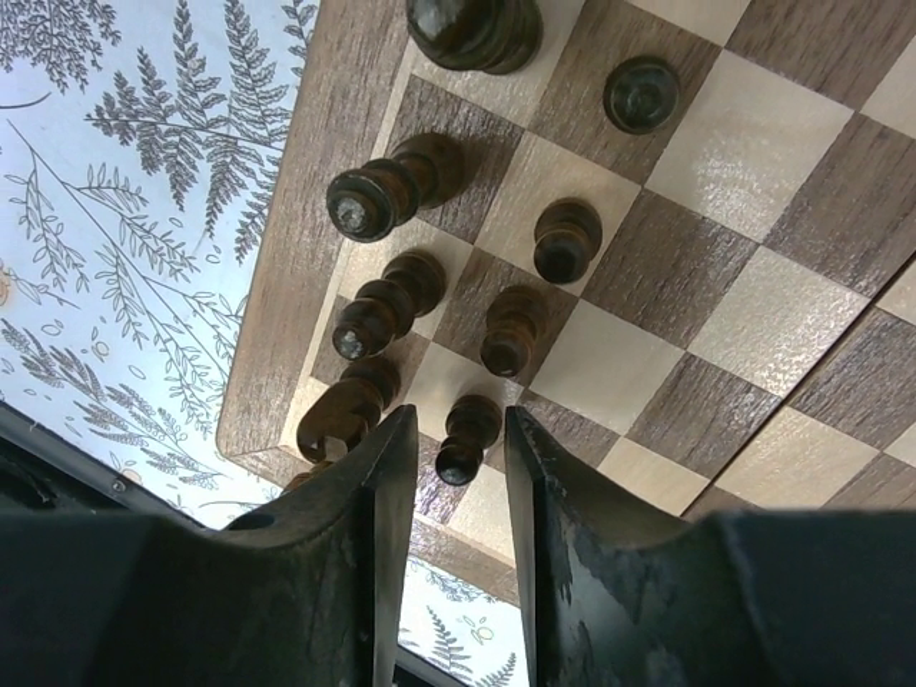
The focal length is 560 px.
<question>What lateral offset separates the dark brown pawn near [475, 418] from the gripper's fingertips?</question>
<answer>Right: 0.5 centimetres</answer>
